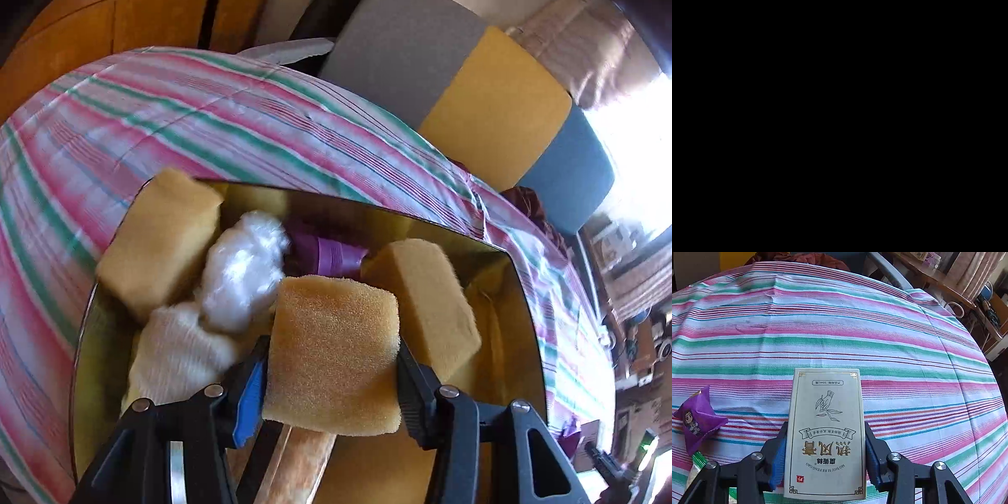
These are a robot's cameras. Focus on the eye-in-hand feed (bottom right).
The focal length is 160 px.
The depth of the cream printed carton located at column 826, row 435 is 3.8in.
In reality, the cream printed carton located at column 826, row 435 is 2.0in wide.
